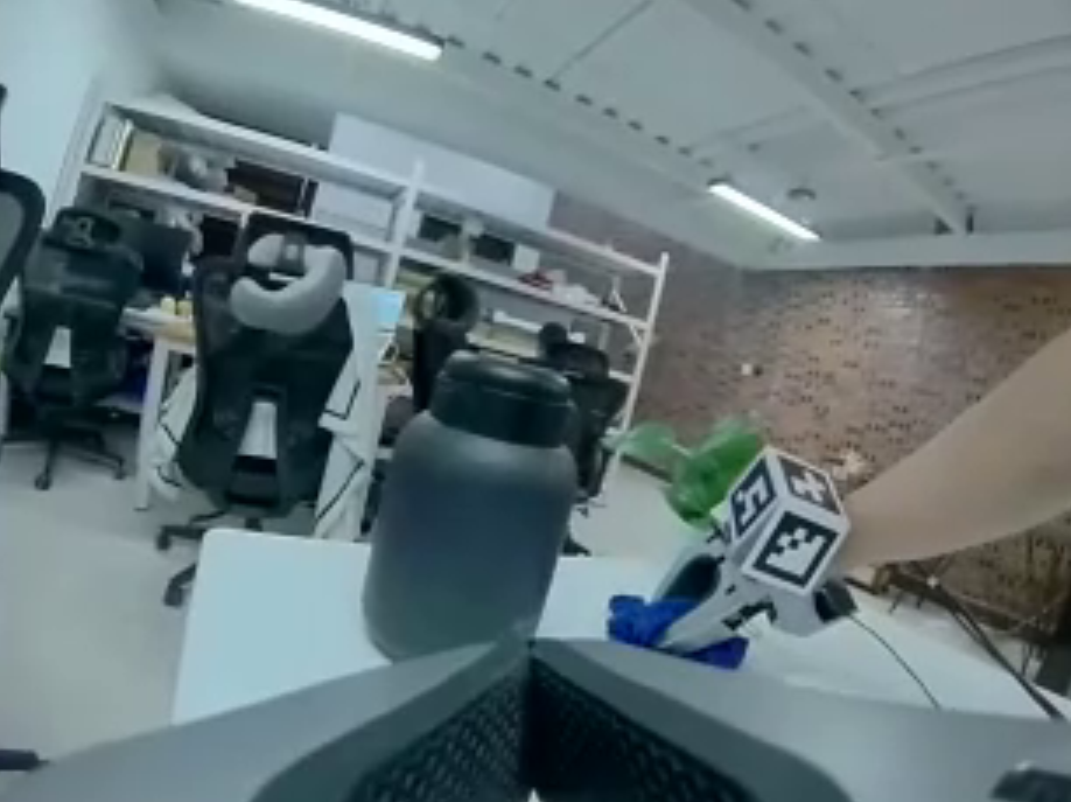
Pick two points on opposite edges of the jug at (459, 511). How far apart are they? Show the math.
True span ≈ 13.2 cm
Edge pixels: (378, 494), (566, 535)
Span in the image = sqrt((566 - 378)^2 + (535 - 494)^2) = 192 px
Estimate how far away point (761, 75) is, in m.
2.738
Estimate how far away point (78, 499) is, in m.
1.795
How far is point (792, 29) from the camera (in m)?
2.261
